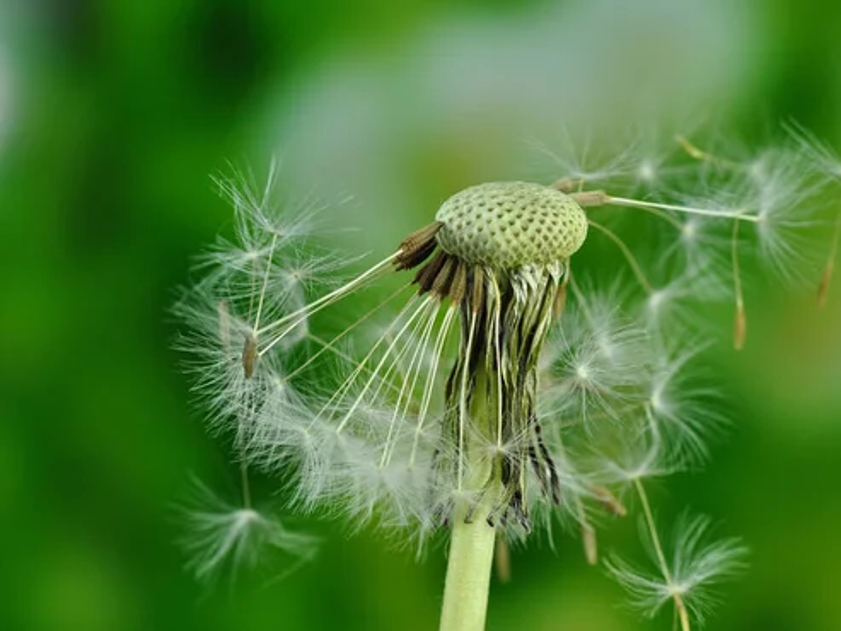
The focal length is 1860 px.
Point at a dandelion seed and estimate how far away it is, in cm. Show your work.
Position in the image: (679, 570)
Edge pixels: (623, 587), (748, 551)
Size in the image = √((748 − 623)² + (587 − 551)²) = 130 px
True size ≈ 1.0 cm
Distance = focal length × true size / size in the image = 1860 × 1.0 / 130 = 14.3 cm
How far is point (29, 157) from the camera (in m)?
0.17
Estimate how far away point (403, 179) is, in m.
0.16
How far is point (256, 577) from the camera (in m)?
0.17
